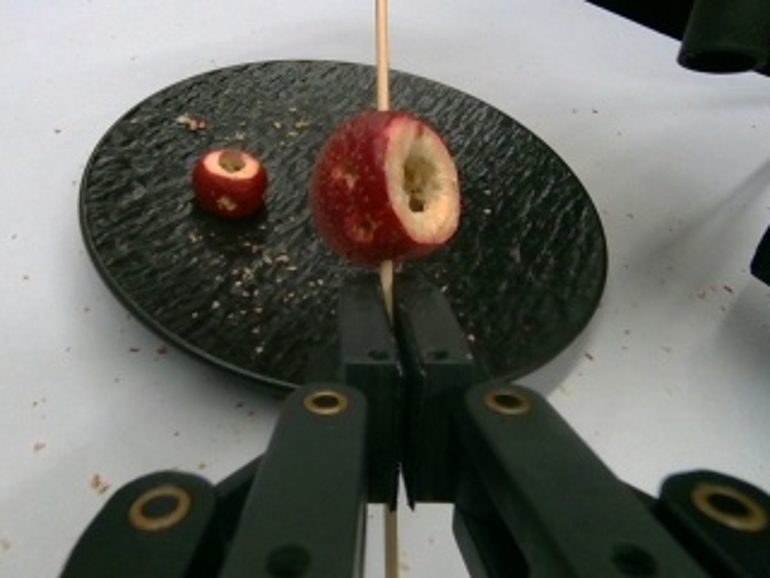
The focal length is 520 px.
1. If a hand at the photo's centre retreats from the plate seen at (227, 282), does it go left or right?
right
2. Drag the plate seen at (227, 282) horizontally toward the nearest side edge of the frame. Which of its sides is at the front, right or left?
left
